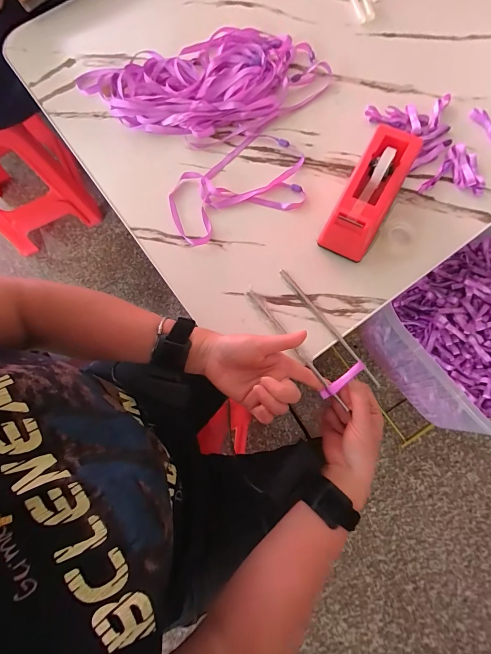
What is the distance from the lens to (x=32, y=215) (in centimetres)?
116.6

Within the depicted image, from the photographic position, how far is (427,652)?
2.853 ft

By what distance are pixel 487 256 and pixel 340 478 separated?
0.643 metres

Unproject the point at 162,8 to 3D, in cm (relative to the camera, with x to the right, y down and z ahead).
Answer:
(-15.3, -58.7, 58.6)

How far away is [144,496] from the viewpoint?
23.0 centimetres

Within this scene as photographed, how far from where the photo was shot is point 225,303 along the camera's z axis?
41.0 centimetres

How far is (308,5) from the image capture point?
0.567 m

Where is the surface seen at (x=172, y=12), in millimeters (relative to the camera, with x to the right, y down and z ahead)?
(-133, -577, 582)

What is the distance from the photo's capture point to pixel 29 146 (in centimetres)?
102.7

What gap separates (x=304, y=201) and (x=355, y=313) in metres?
0.171

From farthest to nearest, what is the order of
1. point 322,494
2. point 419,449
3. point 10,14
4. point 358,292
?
point 419,449
point 10,14
point 358,292
point 322,494

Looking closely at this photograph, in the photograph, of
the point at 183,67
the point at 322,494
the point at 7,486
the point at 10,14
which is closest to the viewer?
the point at 7,486

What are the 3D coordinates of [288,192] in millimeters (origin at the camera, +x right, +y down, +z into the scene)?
(60, -189, 444)

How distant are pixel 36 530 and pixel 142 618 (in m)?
0.080

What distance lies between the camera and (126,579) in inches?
7.56

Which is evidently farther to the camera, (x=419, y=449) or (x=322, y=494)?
(x=419, y=449)

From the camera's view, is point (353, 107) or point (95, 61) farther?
point (95, 61)

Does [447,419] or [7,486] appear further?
[447,419]

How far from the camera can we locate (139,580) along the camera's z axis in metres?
0.194

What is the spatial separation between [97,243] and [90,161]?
0.799 metres

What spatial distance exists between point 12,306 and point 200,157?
13.11 inches

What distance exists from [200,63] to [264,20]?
0.153 metres

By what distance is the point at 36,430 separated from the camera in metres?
0.217
